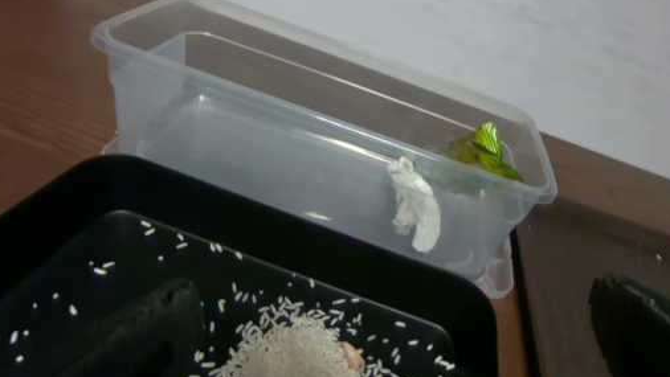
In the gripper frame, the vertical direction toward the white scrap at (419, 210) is down.
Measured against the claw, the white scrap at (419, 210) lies right.
